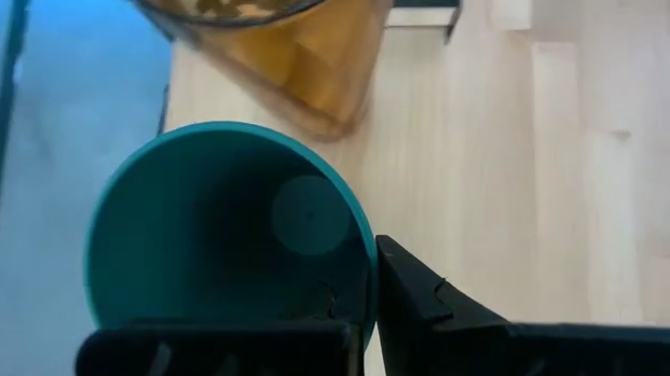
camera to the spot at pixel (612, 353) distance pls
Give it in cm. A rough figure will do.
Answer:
3 cm.
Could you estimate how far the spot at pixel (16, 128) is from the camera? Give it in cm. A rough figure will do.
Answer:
140 cm.
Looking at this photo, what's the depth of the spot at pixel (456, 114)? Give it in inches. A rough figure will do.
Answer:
15 in.
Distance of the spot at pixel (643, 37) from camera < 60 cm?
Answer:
Yes.
